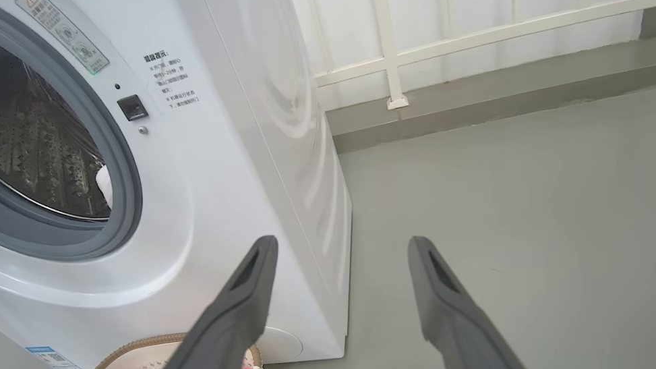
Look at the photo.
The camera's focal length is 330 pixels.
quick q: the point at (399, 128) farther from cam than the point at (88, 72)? Yes.
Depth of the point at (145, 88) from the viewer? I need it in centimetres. In camera coordinates, the point at (145, 88) has a depth of 29.2 cm.
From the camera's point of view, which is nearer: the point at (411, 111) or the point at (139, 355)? In the depth comparison of the point at (411, 111) and the point at (139, 355), the closer one is the point at (139, 355).
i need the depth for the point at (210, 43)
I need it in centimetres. The distance between the lens and the point at (210, 43) is 29.2 cm.
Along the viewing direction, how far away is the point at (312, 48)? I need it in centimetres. The point at (312, 48) lies at roughly 107.4 cm from the camera.
